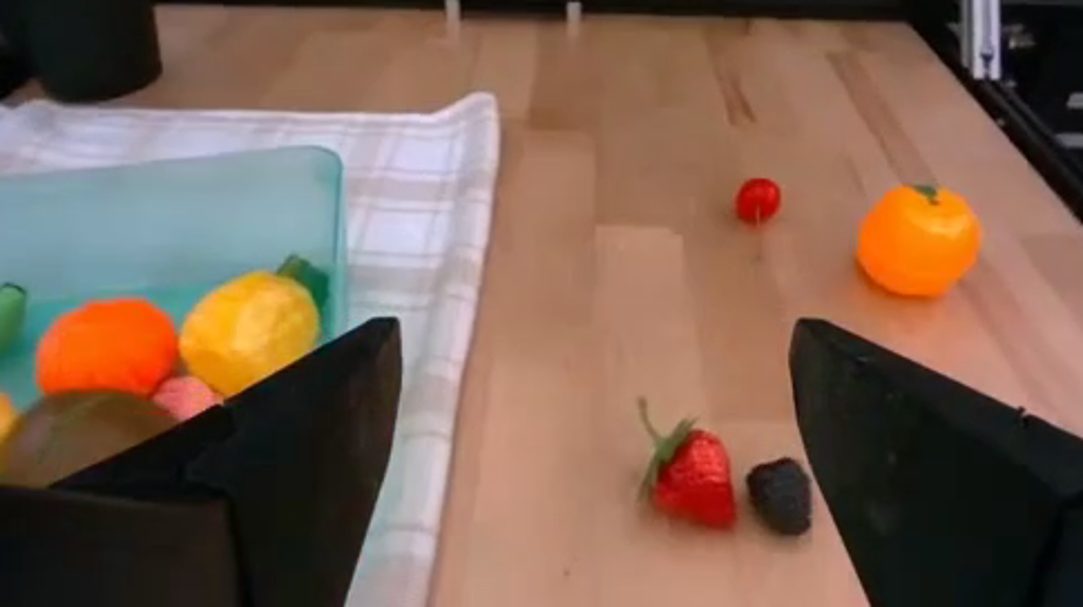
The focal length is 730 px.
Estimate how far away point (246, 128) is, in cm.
48.0
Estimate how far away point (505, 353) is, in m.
0.33
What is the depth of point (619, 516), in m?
0.27
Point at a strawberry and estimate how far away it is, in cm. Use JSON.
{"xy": [693, 476], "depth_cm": 25.9}
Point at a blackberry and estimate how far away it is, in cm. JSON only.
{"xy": [780, 494], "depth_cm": 26.3}
